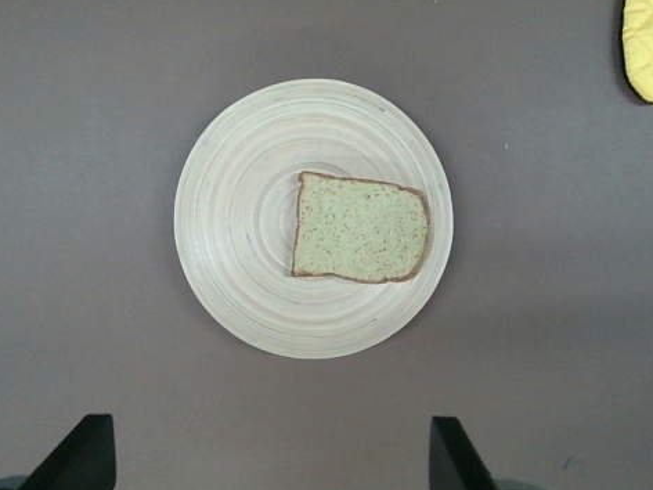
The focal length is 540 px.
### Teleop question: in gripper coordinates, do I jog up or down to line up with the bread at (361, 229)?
Up.

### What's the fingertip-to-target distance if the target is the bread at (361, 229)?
Approximately 0.432 m.

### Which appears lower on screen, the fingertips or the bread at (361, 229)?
The fingertips.

